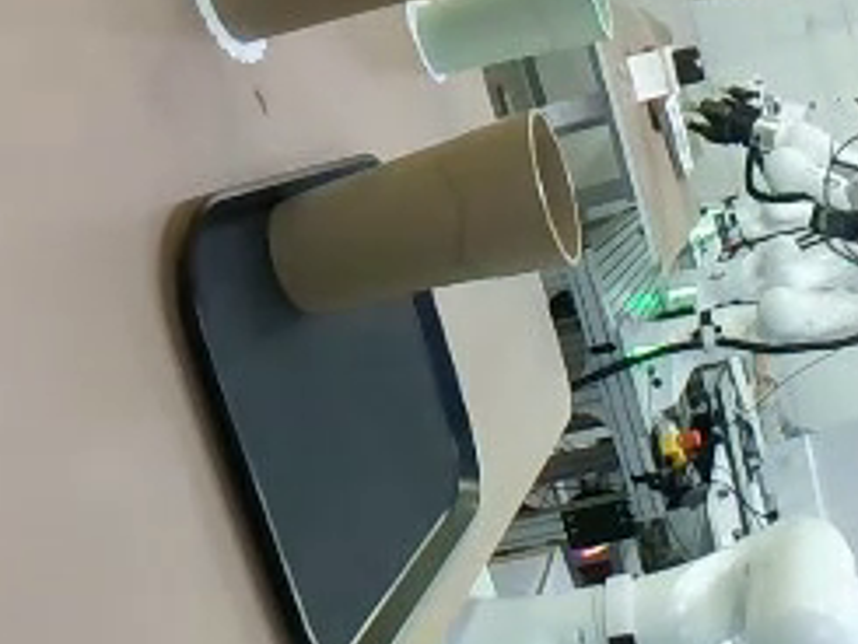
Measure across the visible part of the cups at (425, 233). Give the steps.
True size ≈ 6.8 cm
Endpoints: (403, 160), (440, 284)
Apparent size = √((440 - 403)² + (284 - 160)²) = 129 px
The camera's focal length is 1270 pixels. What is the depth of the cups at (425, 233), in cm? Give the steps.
Depth = focal length × true size / apparent size = 1270 × 6.8 / 129 = 66.9 cm
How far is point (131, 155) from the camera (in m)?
0.556
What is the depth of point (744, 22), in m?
5.603
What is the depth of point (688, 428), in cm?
280.7
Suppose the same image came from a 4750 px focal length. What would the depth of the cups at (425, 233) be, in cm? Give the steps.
Depth = focal length × true size / apparent size = 4750 × 6.8 / 129 = 250.4 cm
